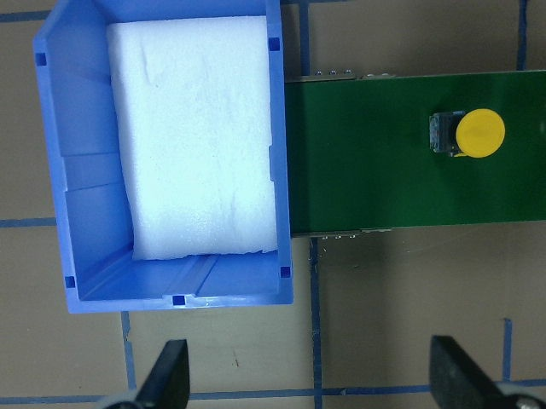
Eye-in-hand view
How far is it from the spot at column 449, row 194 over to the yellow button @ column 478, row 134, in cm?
Approximately 8 centimeters.
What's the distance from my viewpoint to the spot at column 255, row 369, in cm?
Looks like 51 centimeters.
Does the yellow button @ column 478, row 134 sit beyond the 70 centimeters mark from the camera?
no
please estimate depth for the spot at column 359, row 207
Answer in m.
It's about 0.40 meters away.
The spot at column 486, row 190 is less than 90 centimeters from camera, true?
yes
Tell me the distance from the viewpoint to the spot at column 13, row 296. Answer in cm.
Somewhere near 50 centimeters.
